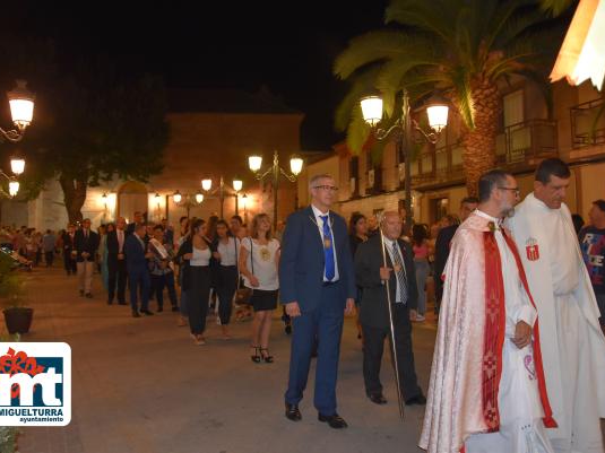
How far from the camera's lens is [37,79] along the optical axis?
33.1 meters

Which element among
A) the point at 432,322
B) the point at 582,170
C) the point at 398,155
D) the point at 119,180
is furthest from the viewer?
the point at 119,180

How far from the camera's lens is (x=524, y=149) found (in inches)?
764

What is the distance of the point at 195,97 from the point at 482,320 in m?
50.3

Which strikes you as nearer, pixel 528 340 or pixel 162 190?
pixel 528 340

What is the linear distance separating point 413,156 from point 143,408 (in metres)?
12.3

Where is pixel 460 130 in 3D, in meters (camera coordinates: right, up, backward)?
(3.66, 2.22, -13.80)

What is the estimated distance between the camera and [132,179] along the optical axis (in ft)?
138

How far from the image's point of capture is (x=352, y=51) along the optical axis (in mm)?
13601

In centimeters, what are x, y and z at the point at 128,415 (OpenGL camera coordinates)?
(-160, -174, -550)

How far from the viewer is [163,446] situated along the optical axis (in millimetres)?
4689

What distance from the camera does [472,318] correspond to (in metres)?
3.58

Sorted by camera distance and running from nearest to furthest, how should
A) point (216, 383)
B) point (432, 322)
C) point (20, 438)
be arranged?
point (20, 438), point (216, 383), point (432, 322)

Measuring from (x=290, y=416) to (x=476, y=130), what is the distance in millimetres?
9665

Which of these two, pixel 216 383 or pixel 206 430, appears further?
pixel 216 383

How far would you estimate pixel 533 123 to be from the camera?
18.8 meters

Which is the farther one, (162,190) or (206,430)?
(162,190)

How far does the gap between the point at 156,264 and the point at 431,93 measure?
9096 mm

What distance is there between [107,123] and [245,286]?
1154 inches

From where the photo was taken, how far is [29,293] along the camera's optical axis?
56.1ft

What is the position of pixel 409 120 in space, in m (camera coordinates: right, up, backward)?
(1.98, 1.96, -11.01)

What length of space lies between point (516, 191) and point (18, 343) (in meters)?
2.99

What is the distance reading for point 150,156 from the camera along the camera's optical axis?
38.4 meters
